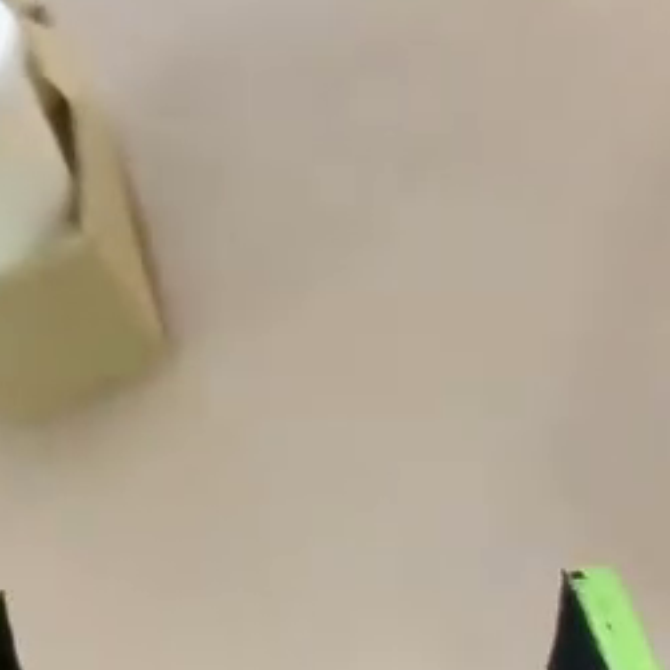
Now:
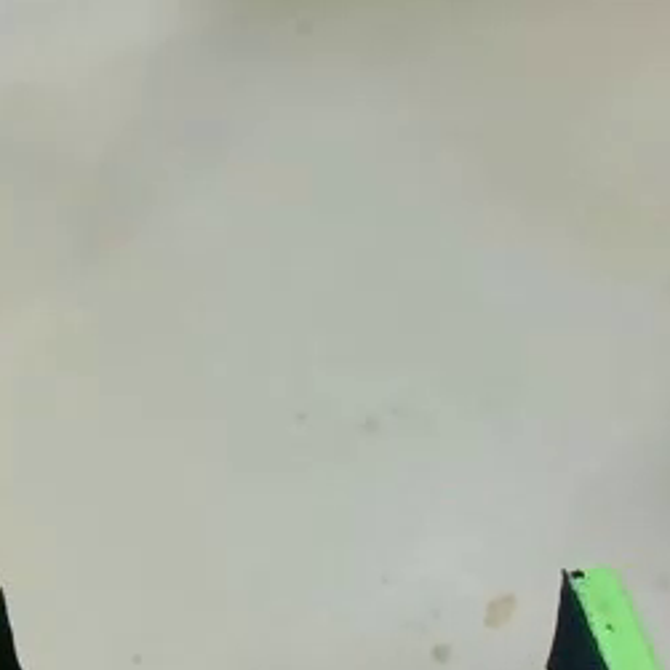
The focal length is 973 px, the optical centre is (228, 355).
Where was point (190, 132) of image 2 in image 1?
[325, 357]
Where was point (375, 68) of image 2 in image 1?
[536, 360]
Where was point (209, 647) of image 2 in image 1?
out of view
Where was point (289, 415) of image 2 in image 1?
out of view
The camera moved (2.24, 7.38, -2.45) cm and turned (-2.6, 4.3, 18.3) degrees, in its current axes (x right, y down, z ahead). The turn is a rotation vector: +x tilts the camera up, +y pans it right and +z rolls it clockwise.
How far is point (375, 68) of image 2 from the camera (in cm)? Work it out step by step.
In image 1: (536, 360)
Lens distortion: too large to triangulate
Depth by eye ≈ 39.7 cm
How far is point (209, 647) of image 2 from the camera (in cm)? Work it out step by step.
In image 1: out of view, so can't triangulate
Depth by eye ≈ 32.2 cm
